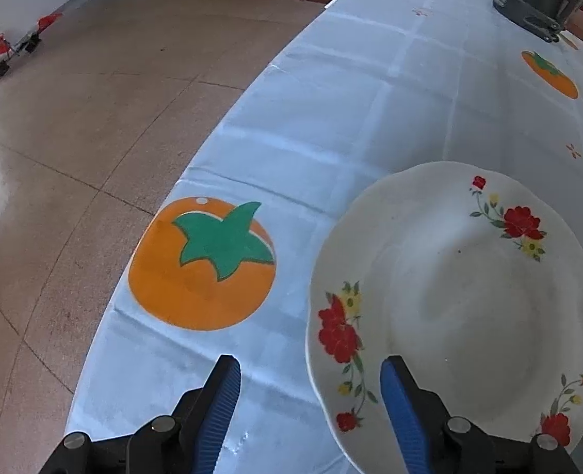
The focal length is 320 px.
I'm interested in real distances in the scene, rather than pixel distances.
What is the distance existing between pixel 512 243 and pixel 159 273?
20.9 cm

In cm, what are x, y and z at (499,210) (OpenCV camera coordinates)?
(12.0, -1.9, 15.6)

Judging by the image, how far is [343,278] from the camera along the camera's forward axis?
0.14 metres

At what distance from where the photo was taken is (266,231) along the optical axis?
178mm

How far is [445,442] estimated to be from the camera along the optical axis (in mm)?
62

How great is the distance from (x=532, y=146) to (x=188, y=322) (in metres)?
0.29

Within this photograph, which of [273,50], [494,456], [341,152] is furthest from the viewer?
[273,50]

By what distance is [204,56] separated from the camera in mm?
1650

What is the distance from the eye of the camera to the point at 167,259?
17.5 cm

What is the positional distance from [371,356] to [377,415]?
28 millimetres

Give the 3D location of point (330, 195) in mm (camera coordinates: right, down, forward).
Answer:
(23, -25, 186)

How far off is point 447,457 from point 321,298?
8.2cm

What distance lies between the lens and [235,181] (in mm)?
195

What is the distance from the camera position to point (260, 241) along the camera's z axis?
0.18 meters

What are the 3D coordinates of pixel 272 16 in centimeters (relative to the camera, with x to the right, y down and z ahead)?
(-15.8, -158.2, 186.3)

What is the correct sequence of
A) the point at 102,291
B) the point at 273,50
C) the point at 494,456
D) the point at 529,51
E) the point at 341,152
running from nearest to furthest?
the point at 494,456 → the point at 341,152 → the point at 529,51 → the point at 102,291 → the point at 273,50

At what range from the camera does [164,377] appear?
0.15 meters

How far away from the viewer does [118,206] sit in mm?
1201

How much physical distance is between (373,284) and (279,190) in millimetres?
81

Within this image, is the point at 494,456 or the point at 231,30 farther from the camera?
the point at 231,30

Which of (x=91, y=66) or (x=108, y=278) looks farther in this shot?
(x=91, y=66)

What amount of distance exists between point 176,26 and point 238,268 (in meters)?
2.54

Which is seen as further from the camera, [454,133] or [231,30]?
[231,30]
